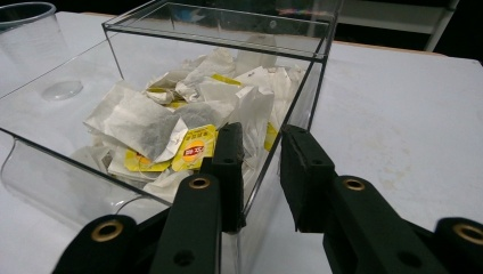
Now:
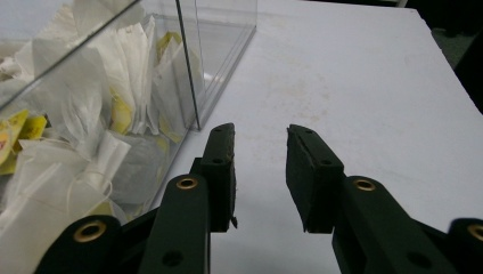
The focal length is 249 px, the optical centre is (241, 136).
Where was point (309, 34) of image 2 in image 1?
[376, 84]
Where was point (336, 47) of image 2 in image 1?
[405, 99]
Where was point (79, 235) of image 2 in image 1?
on the gripper
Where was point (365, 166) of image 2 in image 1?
hidden
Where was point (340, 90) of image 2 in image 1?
[418, 146]
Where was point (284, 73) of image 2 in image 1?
[360, 124]
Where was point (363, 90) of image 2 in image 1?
[442, 147]
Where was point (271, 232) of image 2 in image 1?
out of view
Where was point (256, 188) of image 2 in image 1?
hidden
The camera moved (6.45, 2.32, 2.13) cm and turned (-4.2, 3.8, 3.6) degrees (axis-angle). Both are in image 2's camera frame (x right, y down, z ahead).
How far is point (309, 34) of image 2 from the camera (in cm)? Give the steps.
Same point in image 1: (376, 84)
Lens distortion: small
Without the rotation = (376, 84) rotated by (4.2, -3.8, -3.6) degrees = (354, 59)
Parallax in x = 354 - 309 = 45 px
Pixels from centre = 354 - 241 = 113 px
Depth = (focal length · move right - pixels from centre · move ahead) / parallax = (249 · 6.45 - 113 · 2.13) / 45 = (1606.05 - 240.69) / 45 = 1365.36 / 45 = 30.3 cm
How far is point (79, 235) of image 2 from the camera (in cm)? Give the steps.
Same point in image 1: it moves with the camera, so can't triangulate
Depth ≈ 5.2 cm
